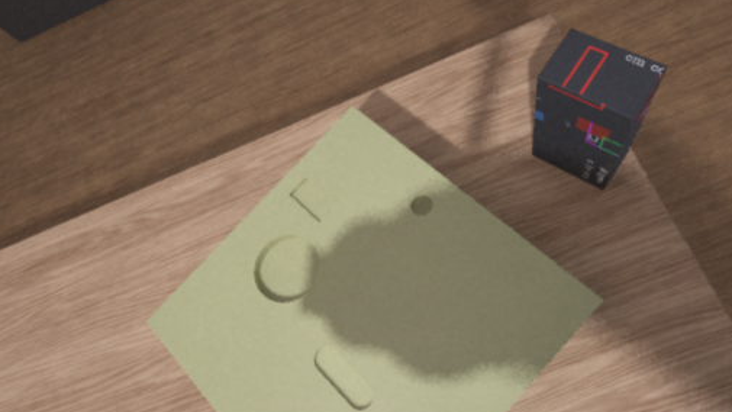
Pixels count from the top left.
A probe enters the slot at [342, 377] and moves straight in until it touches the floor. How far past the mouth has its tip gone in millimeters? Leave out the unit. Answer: 3
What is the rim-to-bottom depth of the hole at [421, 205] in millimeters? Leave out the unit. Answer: 5
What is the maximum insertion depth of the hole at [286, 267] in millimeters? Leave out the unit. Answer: 8
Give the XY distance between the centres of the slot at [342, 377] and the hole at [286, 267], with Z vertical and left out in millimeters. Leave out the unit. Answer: 71
